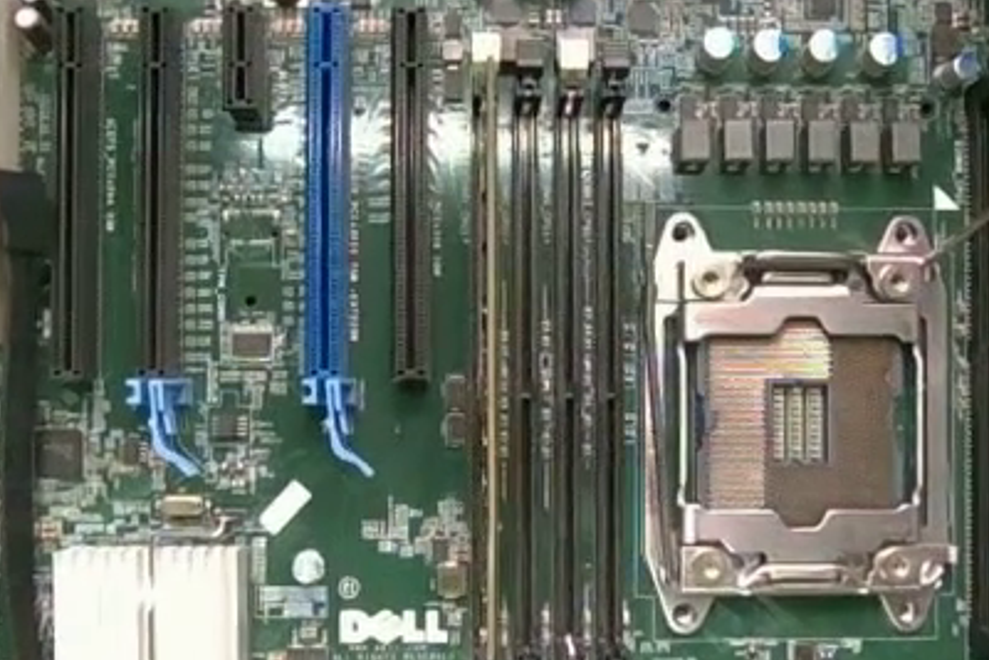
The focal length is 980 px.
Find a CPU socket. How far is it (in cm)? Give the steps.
Pixel: (797, 364)
Edge pixels: (797, 254), (801, 598)
Size in pixels = √((801 − 797)² + (598 − 254)²) = 344 px
Physical size ≈ 8.5 cm
Distance from the camera = focal length × physical size / size in pixels = 980 × 8.5 / 344 = 24.2 cm
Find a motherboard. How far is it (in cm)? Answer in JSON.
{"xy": [522, 307], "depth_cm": 24.1}
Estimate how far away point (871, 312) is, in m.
0.239
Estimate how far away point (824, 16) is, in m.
0.245
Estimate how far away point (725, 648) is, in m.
0.243
